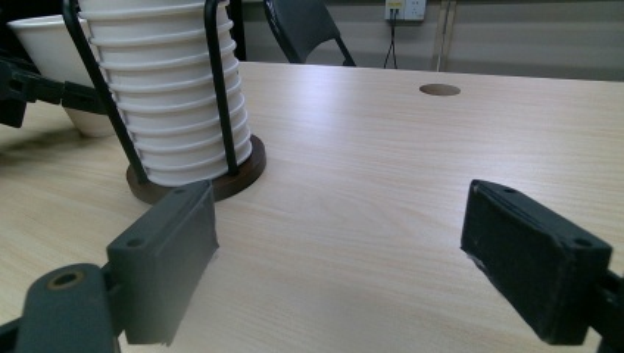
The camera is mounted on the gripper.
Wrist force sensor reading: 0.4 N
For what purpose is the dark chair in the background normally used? Sitting
What depth would a depth sensor at the camera report for the surface at x=117, y=124? Answer in a sentence. It's about 0.202m away.
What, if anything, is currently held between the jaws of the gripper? Nothing
How far away from the viewer does the cup at x=46, y=44 sit? Tell me briefly. Depth: 0.266m.
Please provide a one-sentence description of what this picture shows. Two dark gripper jaws are open above a light wood-grain table, on which a stack of white cup-like containers stands in a black holder with a dark round base, with a dark chair and a wall socket in the background.
Kindly provide the distance between the cup at x=46, y=44 and the surface at x=323, y=133. Answer in a sentence. That's roughly 0.247m.
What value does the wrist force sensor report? 0.4 N
